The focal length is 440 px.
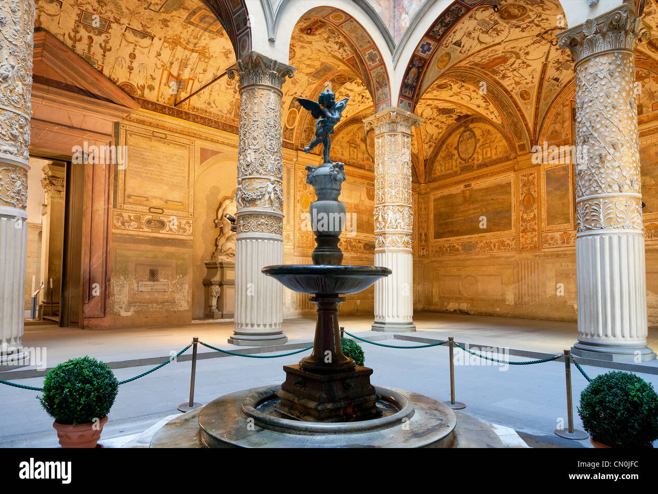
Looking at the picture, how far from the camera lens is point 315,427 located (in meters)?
3.28

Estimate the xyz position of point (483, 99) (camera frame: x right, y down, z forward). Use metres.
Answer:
(5.86, -5.56, 16.78)

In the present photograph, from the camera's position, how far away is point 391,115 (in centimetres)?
1175

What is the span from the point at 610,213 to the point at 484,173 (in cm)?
1123

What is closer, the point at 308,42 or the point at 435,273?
the point at 308,42

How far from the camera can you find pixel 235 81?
1448 centimetres

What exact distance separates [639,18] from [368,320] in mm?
10732

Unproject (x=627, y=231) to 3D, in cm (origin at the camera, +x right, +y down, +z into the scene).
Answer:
(491, -25, 730)

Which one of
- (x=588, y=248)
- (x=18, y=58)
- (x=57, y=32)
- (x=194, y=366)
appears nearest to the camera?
(x=194, y=366)

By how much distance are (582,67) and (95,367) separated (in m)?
8.74

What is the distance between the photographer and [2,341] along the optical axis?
573cm

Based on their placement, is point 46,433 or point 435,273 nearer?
point 46,433

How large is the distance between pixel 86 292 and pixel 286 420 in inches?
409

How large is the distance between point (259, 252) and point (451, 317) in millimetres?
10310

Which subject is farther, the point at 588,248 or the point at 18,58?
the point at 588,248

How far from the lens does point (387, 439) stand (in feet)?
10.5

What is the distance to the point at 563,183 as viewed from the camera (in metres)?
15.5

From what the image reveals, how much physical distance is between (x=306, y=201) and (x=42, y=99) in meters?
8.67

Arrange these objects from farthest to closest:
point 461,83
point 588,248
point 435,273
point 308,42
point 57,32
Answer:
point 435,273 → point 461,83 → point 308,42 → point 57,32 → point 588,248

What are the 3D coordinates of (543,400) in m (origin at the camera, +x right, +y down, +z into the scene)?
(2.50, 1.78, 5.17)

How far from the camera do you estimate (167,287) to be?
522 inches

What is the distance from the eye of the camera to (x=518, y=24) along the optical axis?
12658mm
